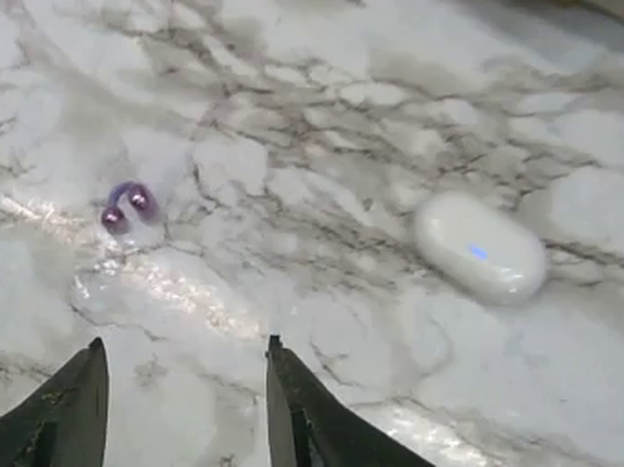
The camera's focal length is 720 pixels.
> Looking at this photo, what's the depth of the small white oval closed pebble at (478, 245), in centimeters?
35.2
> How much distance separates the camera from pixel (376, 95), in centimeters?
40.0
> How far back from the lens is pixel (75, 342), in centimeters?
35.3
